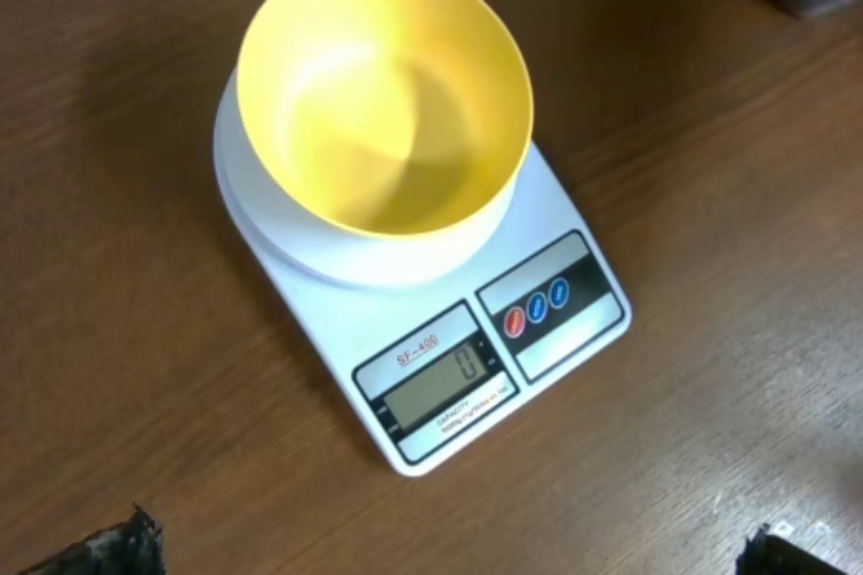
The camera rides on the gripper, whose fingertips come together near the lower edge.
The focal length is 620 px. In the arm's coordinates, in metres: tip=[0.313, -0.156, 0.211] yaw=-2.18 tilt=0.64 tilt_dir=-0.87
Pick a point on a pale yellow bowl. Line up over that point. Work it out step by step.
Pale yellow bowl: pixel (388, 104)
Where the gripper would land: (372, 478)
Offset right in the image ~ 0.000 m
Offset up in the image ~ 0.175 m
Image right, in the arm's axes = (cos(yaw), sin(yaw)) = (cos(-2.18), sin(-2.18)) = (-0.572, -0.820)
Image up, in the arm's axes = (-sin(yaw), cos(yaw)) = (0.820, -0.572)
Move = offset right * image right + offset up * image up = 0.000 * (-0.572, -0.820) + 0.175 * (0.820, -0.572) = (0.143, -0.100) m
New position = tip + move = (0.313, -0.156) + (0.143, -0.100) = (0.456, -0.256) m
Distance to move = sqrt(0.143**2 + (-0.100)**2) = 0.174 m
Already lined up (within 0.02 m)? 0.174 >= 0.02, so no
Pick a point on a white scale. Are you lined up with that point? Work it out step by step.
White scale: pixel (443, 350)
Where the gripper would land: (372, 478)
Offset right in the image ~ 0.032 m
Offset up in the image ~ 0.063 m
Image right, in the arm's axes = (cos(yaw), sin(yaw)) = (cos(-2.18), sin(-2.18)) = (-0.572, -0.820)
Image up, in the arm's axes = (-sin(yaw), cos(yaw)) = (0.820, -0.572)
Move = offset right * image right + offset up * image up = 0.032 * (-0.572, -0.820) + 0.063 * (0.820, -0.572) = (0.033, -0.062) m
New position = tip + move = (0.313, -0.156) + (0.033, -0.062) = (0.346, -0.218) m
Distance to move = sqrt(0.033**2 + (-0.062)**2) = 0.070 m
Lined up (within 0.02 m)? 0.070 >= 0.02, so no
